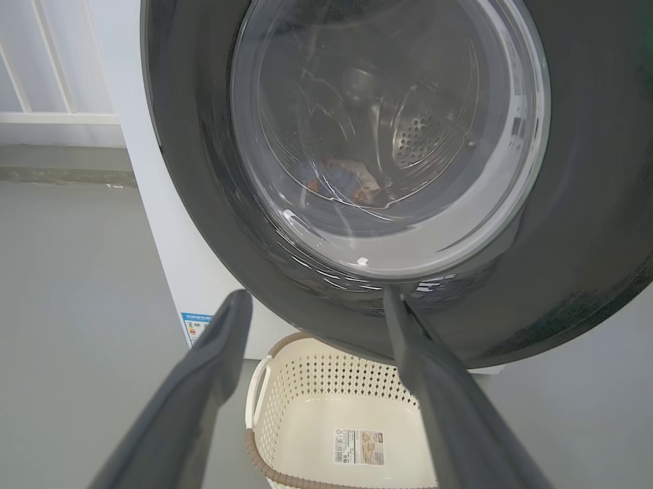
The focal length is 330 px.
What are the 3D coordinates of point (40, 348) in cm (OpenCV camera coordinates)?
(-55.0, 20.1, 61.8)

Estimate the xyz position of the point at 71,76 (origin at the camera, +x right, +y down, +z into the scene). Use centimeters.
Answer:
(-78.4, -51.8, 97.0)

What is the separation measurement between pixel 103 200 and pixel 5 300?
0.467 metres

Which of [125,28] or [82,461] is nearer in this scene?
[125,28]

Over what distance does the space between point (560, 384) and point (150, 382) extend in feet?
2.398

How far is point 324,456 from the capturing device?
0.484 meters

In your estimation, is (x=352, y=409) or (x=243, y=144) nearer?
(x=243, y=144)

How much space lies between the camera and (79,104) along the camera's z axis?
1.024 meters

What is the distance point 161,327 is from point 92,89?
826 mm

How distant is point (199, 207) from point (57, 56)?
0.999 meters

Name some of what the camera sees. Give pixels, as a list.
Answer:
- clothes [339, 183]

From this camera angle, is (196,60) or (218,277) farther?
(218,277)

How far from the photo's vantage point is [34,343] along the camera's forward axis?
0.625 m

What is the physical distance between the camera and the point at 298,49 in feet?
1.111

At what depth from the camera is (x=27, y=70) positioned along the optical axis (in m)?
0.961

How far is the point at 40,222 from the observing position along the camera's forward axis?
0.965 metres

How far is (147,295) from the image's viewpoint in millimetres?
747

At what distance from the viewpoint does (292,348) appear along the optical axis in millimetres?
505
